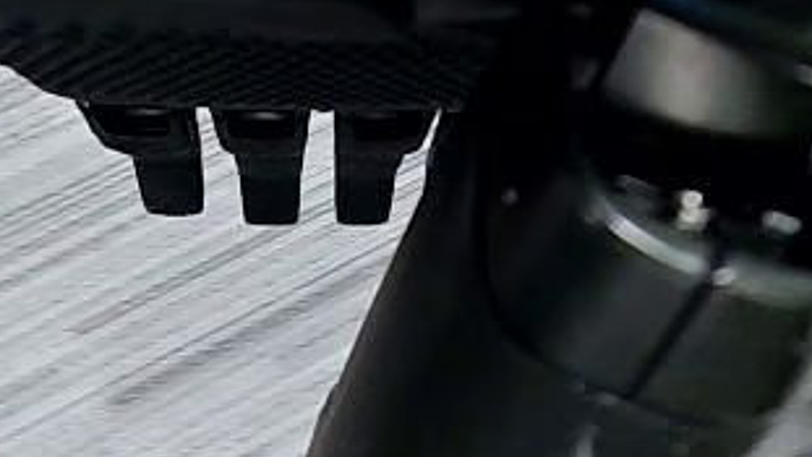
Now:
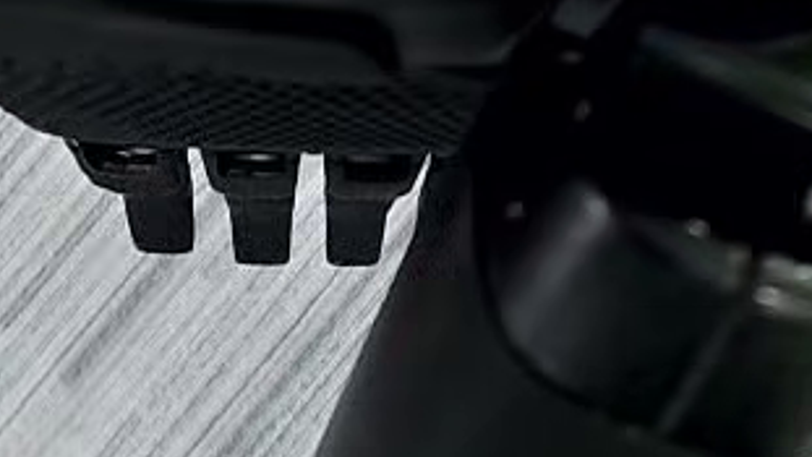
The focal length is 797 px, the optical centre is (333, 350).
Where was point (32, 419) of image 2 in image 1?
[65, 425]
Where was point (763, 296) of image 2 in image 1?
on the gripper
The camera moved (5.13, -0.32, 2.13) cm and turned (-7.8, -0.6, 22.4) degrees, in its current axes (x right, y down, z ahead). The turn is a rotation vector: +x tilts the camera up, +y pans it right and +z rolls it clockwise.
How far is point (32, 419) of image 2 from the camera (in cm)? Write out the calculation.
In image 1: (65, 425)
Lens distortion: small
Corrected for the turn = (65, 425) rotated by (7.8, 0.6, -22.4) degrees = (104, 412)
Parallax in x = 104 - 32 = 72 px
Pixels from centre = 104 - 333 = -229 px
Depth = (focal length × move right - pixels from centre × move ahead) / parallax = (797 × 5.13 - (-229) × 2.13) / 72 = (4088.61 - (-487.77)) / 72 = 4576.38 / 72 = 63.6 cm
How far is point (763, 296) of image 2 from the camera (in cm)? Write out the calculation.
In image 1: it moves with the camera, so can't triangulate
Depth ≈ 5.1 cm
